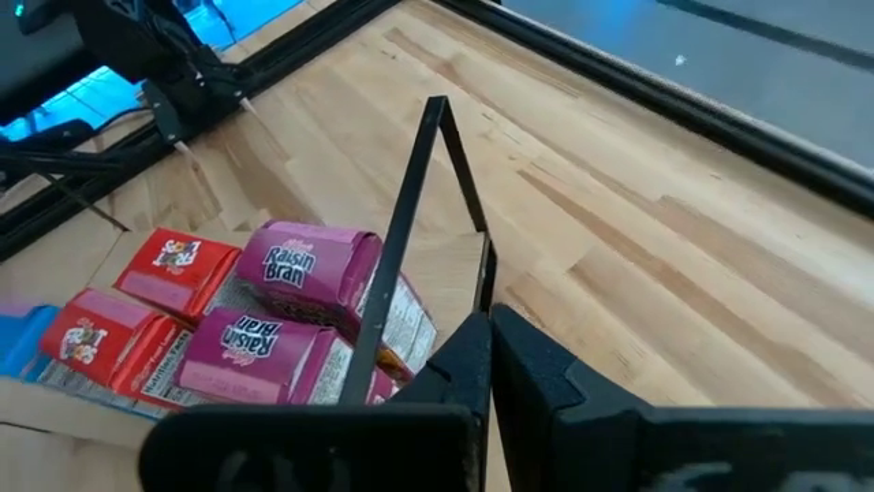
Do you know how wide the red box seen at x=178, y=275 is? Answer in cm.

4.5 centimetres.

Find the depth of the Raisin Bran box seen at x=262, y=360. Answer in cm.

19.3 centimetres.

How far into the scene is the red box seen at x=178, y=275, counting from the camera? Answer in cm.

24.1 centimetres.

